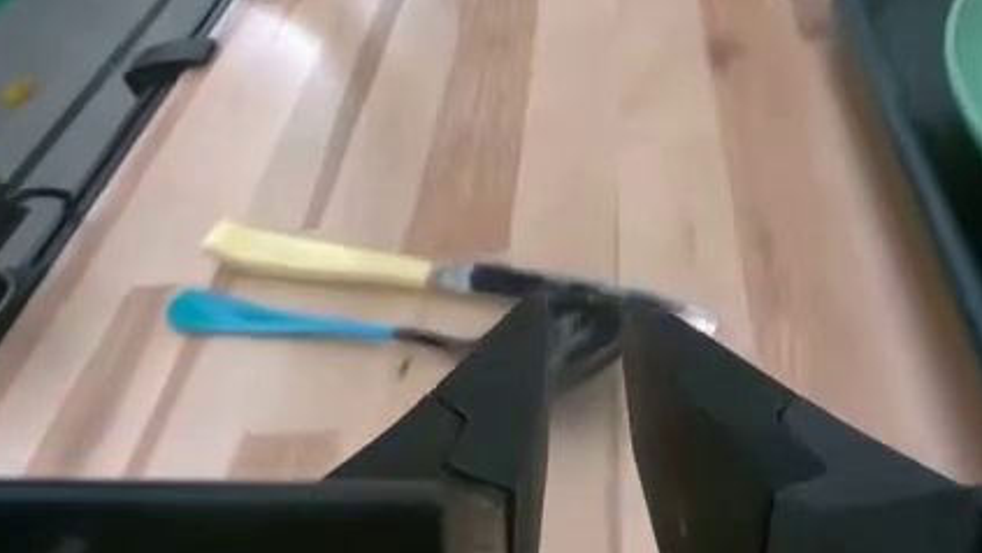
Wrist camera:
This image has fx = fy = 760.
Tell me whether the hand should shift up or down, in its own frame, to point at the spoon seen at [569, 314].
down
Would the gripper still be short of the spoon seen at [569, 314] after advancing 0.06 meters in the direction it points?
yes
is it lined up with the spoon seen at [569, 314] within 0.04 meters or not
no
